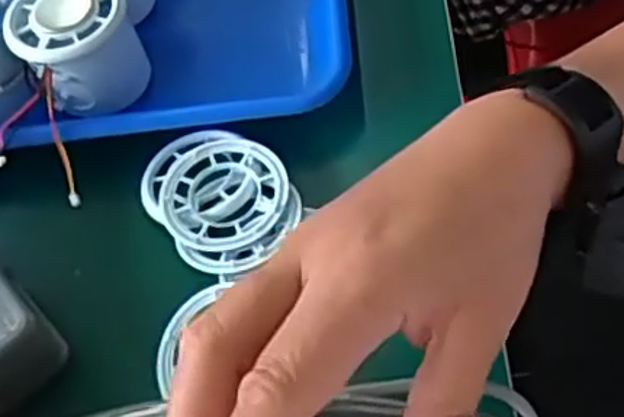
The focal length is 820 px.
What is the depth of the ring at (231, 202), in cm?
37.9
